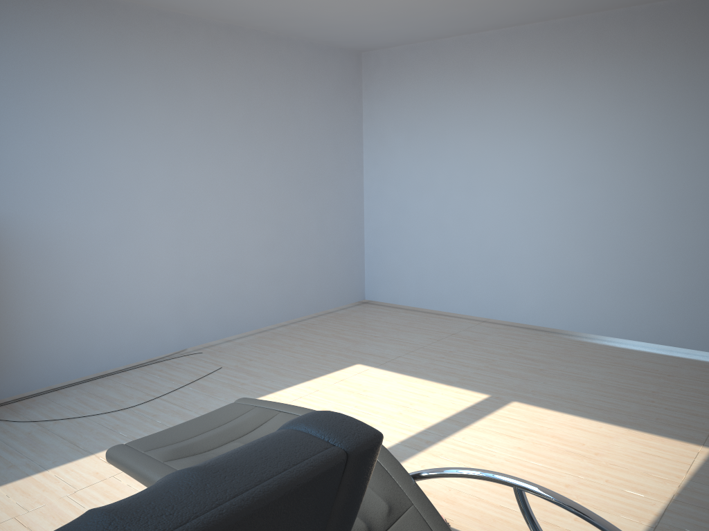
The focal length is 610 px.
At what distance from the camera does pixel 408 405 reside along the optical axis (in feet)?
13.8

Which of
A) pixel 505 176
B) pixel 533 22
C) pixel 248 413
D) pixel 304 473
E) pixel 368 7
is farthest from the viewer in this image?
pixel 505 176

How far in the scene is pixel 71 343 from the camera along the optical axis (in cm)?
469

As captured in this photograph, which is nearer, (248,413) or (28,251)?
(248,413)

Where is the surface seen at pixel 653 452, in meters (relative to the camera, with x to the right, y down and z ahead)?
(1.69, 1.06, 3.46)

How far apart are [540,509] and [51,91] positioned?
4177 millimetres

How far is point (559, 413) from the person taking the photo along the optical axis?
404 centimetres

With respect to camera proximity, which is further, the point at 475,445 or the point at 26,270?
the point at 26,270

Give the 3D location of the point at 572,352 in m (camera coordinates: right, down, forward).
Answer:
(1.91, 0.76, 5.36)

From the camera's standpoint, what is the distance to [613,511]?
9.43ft

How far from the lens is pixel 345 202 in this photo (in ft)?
23.1

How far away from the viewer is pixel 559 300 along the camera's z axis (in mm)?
5936

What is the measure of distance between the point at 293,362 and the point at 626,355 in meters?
2.83

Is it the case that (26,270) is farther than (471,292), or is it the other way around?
(471,292)

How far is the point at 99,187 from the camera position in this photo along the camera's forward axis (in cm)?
476

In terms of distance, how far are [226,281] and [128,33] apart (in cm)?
228

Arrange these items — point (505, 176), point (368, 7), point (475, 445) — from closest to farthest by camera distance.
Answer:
point (475, 445), point (368, 7), point (505, 176)

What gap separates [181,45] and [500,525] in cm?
444

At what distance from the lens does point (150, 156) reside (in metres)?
5.07

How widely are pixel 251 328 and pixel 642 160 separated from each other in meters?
3.91

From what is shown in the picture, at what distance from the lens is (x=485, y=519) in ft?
9.28

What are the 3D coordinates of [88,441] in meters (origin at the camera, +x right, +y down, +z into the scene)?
(-1.61, 1.07, 3.72)

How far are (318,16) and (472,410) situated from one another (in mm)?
3561
